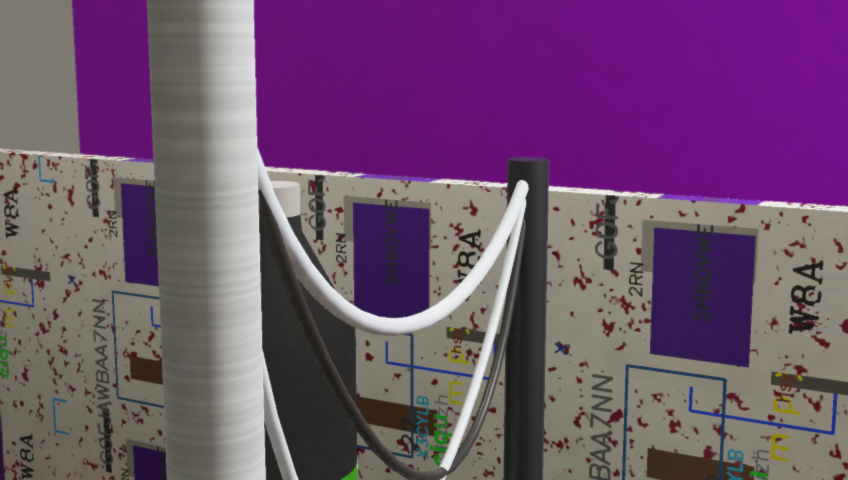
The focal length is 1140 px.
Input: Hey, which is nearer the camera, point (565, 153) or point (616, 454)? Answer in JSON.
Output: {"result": "point (616, 454)"}
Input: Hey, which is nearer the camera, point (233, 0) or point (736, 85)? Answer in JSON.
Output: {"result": "point (233, 0)"}
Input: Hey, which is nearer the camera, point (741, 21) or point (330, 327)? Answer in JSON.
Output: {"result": "point (330, 327)"}
